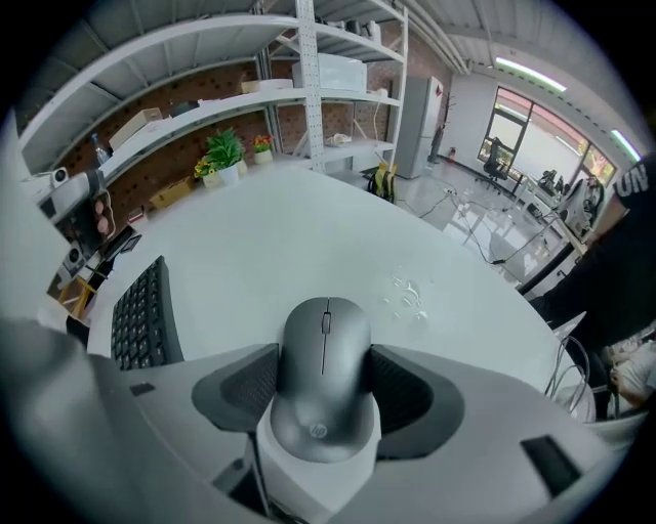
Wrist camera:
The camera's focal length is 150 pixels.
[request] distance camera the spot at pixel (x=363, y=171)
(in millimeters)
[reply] approximately 2045mm
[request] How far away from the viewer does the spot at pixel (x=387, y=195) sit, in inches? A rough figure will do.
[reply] approximately 52in
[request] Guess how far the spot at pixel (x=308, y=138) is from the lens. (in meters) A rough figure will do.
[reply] approximately 0.77m
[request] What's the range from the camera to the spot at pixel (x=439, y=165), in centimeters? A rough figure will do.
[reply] approximately 270cm
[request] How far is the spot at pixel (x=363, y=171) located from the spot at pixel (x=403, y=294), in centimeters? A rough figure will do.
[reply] approximately 246cm
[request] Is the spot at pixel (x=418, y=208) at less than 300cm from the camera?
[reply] yes
